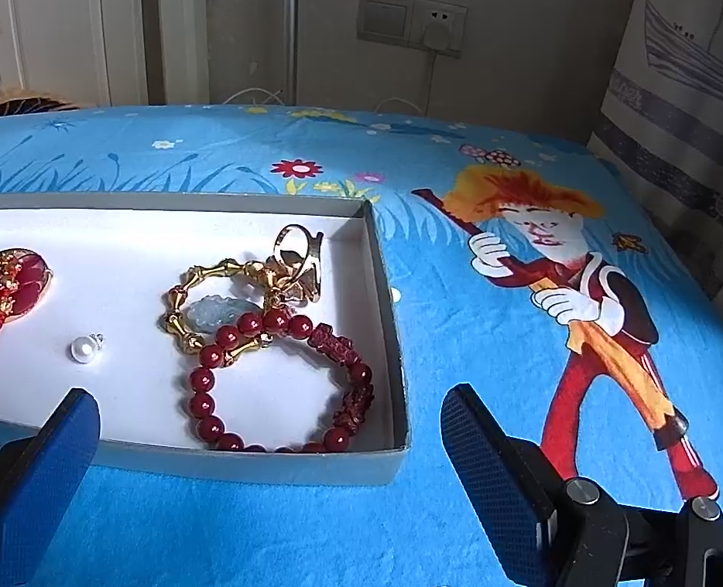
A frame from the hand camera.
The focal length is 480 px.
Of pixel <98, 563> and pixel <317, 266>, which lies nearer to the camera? pixel <98, 563>
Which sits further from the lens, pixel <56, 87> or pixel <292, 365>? pixel <56, 87>
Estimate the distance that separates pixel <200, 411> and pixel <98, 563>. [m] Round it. 0.08
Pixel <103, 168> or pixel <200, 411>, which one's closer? pixel <200, 411>
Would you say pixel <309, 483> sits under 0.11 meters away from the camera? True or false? False.
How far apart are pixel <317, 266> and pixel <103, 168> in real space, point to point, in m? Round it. 0.23
